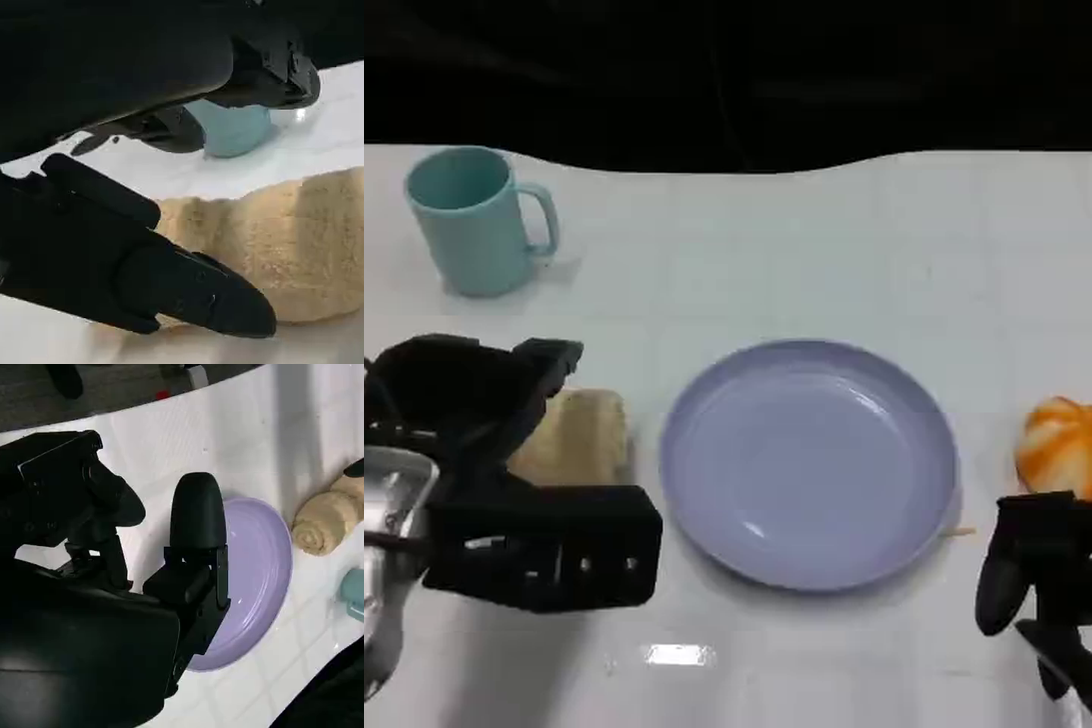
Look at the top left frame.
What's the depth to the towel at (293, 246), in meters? 0.17 m.
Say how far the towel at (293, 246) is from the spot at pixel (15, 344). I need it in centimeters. 21 cm.
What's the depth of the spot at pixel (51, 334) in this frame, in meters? 0.28 m.
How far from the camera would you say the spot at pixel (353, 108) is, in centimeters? 35 cm.
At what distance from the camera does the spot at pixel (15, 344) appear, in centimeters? 29 cm.
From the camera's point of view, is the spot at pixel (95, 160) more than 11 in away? Yep.
